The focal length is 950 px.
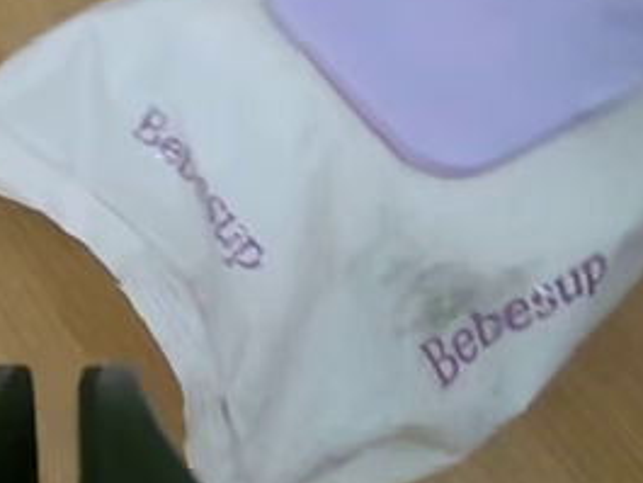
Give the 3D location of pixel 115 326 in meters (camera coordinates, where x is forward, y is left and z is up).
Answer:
(0.238, 0.052, -0.022)

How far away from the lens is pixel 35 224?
0.243m

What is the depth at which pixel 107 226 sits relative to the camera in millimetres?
211

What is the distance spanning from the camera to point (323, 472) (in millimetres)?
187

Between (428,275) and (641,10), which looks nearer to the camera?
(428,275)

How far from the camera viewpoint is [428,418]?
7.66 inches

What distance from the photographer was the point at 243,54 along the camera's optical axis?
0.668 feet

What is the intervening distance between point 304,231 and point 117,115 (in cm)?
5.0

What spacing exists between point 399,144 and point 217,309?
0.165ft

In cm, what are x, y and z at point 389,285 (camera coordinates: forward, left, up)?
(19.2, -1.3, -0.8)

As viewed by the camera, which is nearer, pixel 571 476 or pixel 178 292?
pixel 178 292

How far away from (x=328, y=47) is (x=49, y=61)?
0.063 metres

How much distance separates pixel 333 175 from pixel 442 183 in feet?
0.075

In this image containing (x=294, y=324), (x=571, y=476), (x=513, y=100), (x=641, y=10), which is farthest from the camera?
(x=571, y=476)

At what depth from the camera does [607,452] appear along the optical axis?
264mm

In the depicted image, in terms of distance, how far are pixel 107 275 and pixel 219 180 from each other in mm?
62

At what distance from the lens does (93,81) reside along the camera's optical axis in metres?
0.205

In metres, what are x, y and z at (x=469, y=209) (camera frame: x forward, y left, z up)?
(0.200, -0.029, 0.007)

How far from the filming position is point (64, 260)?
242 millimetres

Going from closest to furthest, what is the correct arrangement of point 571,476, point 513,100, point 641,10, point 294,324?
point 294,324 < point 513,100 < point 641,10 < point 571,476

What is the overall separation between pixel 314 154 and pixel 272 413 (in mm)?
53

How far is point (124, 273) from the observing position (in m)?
0.206
